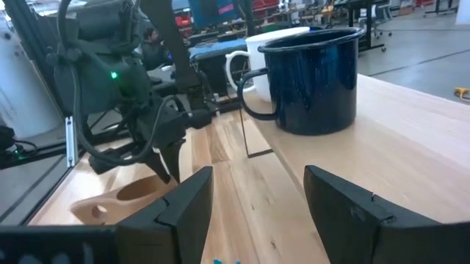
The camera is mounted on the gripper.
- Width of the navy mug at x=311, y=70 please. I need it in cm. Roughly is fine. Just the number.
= 11
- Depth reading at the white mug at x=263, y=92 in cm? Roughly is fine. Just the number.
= 34
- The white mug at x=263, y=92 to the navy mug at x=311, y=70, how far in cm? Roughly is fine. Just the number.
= 13
